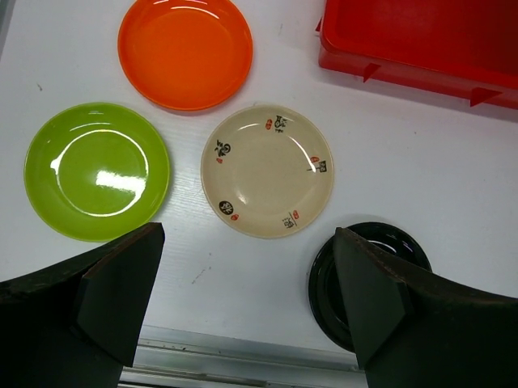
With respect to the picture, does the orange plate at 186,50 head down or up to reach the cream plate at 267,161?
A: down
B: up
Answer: A
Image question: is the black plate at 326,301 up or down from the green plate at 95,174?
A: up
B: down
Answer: B
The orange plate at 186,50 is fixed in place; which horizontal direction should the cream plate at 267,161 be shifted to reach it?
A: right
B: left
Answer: B
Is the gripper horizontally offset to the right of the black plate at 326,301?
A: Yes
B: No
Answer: B
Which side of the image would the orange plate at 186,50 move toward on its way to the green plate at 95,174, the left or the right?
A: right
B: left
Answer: B
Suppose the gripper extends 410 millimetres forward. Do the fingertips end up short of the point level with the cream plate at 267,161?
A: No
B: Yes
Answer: A
